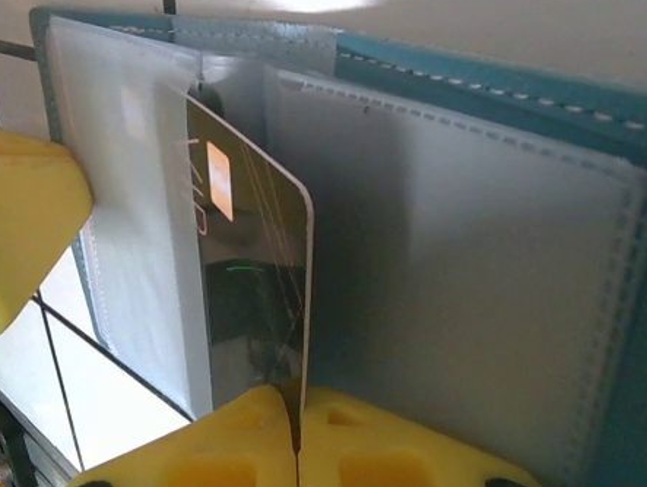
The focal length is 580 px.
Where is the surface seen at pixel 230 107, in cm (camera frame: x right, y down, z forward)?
(-1.5, -2.2, 9.3)

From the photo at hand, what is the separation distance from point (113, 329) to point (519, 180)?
0.14 m

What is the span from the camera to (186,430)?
76 millimetres

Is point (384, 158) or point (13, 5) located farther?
point (13, 5)

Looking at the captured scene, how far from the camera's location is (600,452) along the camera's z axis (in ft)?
0.25

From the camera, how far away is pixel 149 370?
0.551 feet

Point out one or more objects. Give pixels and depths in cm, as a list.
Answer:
- dark credit card (249, 275): 9.7 cm

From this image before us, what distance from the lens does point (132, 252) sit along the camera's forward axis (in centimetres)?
13.9

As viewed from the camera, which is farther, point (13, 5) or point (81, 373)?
point (81, 373)

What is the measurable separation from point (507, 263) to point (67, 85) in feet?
0.35

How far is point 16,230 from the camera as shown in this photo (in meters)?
0.12

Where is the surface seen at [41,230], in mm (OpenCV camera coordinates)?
(-64, -3, 126)

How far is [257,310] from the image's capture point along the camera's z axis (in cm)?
9.8

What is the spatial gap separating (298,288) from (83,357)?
15.7 centimetres

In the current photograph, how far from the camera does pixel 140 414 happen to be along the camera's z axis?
0.20m

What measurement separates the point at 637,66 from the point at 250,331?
7.1cm

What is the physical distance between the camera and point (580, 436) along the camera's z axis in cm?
7.8

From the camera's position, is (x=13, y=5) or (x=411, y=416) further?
(x=13, y=5)
